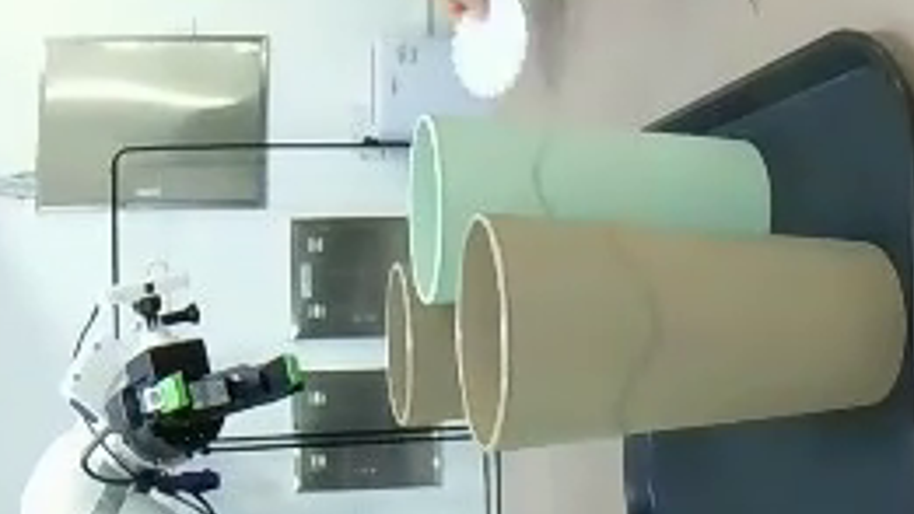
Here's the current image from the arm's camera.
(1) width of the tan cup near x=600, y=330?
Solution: approx. 6.7 centimetres
